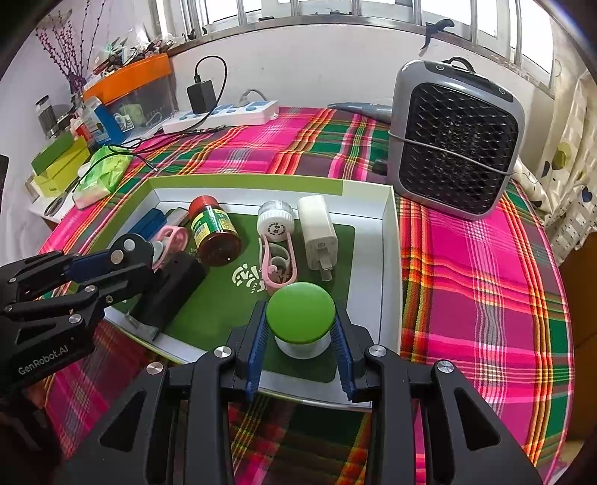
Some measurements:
**Question:** What's the green lid at (300, 317)'s width?
**Answer:** 3.3 cm

**Question:** For a two-finger grasp, how wide is the white plug at (317, 231)?
**Answer:** 1.9 cm

**Question:** Measure the straight-line distance from the white plug at (317, 231) to the grey fan heater at (455, 142).
**Answer:** 12.9 cm

**Question:** What's the real length of the white plug at (317, 231), longest dimension?
**Answer:** 5.8 cm

**Question:** Distance, the green lid at (300, 317) to the black block at (172, 291)?
**Answer:** 9.0 cm

**Question:** Would you say the grey fan heater at (455, 142) or the green lid at (300, 317) is farther from the camera?
**Answer:** the grey fan heater

